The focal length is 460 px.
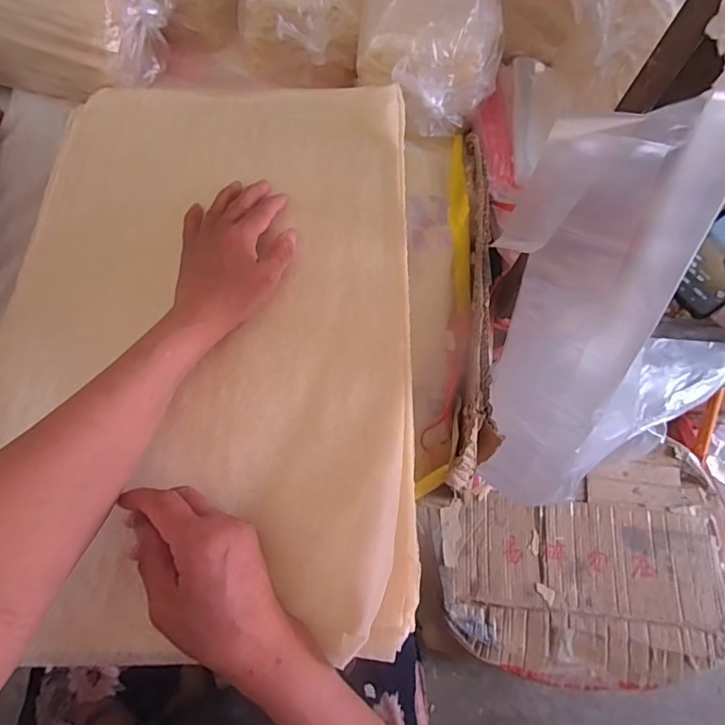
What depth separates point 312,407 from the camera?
0.361 m

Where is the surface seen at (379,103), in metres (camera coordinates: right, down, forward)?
(0.017, -0.263, 0.451)

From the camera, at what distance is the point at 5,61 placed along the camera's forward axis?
0.446 m

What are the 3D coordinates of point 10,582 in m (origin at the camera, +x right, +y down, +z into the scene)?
(-0.179, 0.111, 0.239)

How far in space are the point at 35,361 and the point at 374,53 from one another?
42.9cm

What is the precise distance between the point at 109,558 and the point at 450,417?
0.292 m

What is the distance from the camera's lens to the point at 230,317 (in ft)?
1.157

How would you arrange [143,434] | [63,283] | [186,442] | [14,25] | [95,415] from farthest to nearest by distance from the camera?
1. [14,25]
2. [63,283]
3. [186,442]
4. [143,434]
5. [95,415]

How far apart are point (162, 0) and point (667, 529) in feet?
3.380

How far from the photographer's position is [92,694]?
0.421m

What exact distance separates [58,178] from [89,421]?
0.283 meters

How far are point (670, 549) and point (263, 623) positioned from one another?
0.755m

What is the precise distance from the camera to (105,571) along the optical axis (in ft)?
1.076

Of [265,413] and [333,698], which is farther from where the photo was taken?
[265,413]

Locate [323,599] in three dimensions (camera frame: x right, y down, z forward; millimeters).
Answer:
(-27, 161, 325)

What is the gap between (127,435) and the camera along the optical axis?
0.297m

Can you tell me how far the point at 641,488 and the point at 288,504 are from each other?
2.332ft

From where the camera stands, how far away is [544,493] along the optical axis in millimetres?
465

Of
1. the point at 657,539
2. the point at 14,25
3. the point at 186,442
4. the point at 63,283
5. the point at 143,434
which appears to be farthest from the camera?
the point at 657,539

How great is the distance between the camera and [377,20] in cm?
45.8

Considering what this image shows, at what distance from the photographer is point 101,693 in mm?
422

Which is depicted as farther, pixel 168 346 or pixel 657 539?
pixel 657 539
